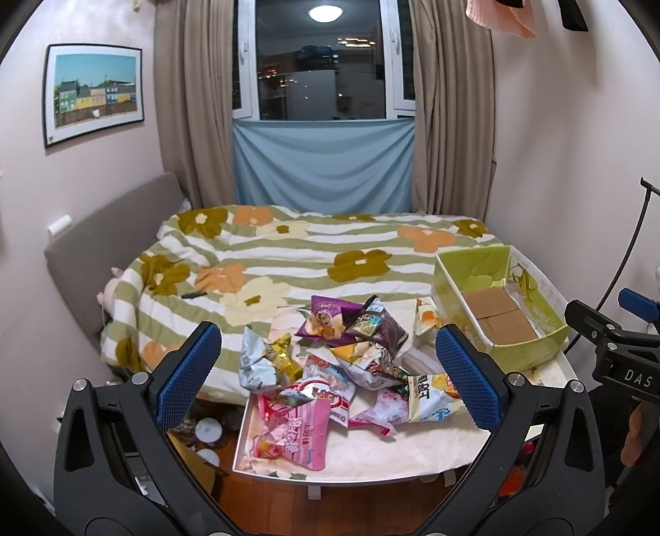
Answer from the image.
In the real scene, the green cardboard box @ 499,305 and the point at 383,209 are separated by 132.0 centimetres, point to point.
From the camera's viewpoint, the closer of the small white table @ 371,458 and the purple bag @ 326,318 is the small white table.
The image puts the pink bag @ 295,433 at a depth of 28.2 centimetres.
